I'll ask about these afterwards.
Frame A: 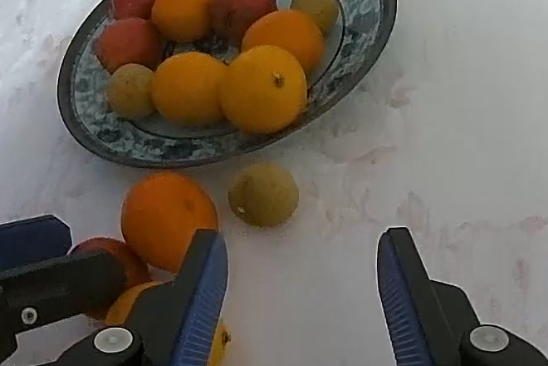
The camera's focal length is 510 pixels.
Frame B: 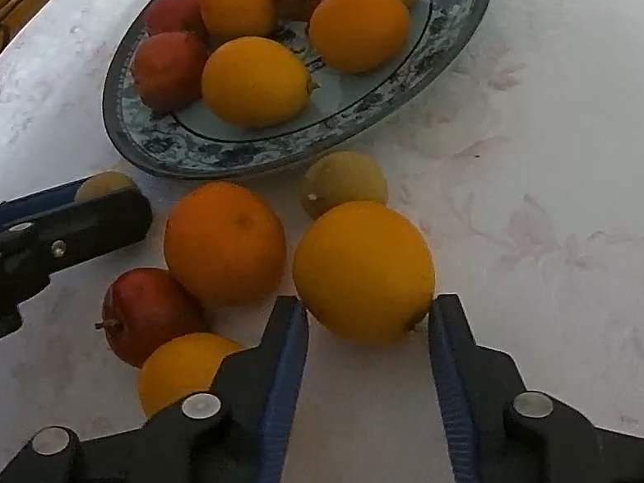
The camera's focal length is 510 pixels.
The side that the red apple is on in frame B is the left.
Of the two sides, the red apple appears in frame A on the left.
